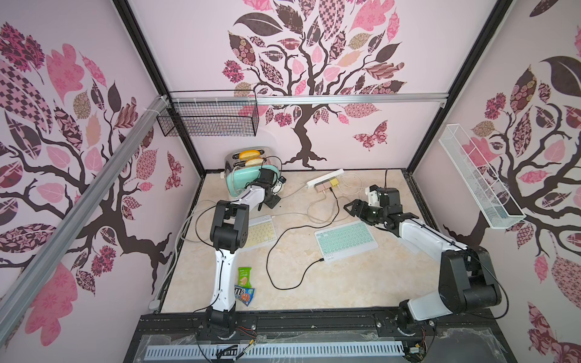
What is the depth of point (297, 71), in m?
0.873
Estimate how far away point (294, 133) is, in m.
1.107
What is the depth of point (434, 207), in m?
1.110
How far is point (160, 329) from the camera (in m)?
0.761
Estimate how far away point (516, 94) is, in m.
0.676
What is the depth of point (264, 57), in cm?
82.8
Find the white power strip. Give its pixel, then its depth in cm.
(310, 184), 113.0 cm
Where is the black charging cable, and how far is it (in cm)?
(333, 194), 113.0 cm
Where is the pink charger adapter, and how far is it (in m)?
(320, 188), 1.131 m
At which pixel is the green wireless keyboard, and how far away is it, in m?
(335, 243), 0.954 m
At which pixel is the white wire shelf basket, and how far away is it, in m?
(500, 209), 0.675 m
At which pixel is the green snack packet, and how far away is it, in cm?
(244, 274), 86.0 cm
